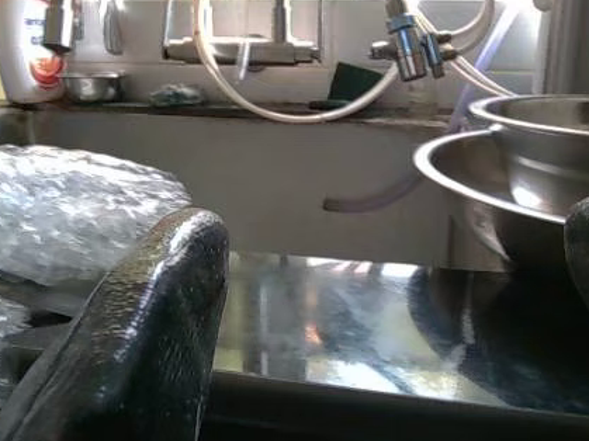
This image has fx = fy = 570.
1. I want to know how far pixel (453, 393) is from the camera.
Close to 5.3 inches.
2. Which one is closer up, pixel (90, 176) or pixel (182, 103)?
Pixel (90, 176), I think.
3. depth of pixel (520, 35)
22.2 inches.
4. How far is pixel (562, 416) from where the picture was taken?
It's 4.9 inches away.
5. Tell me how far into the scene pixel (532, 176) sits, measured from the camera.
7.6 inches from the camera.
6. Depth reading at pixel (562, 193)?
7.2 inches, roughly.
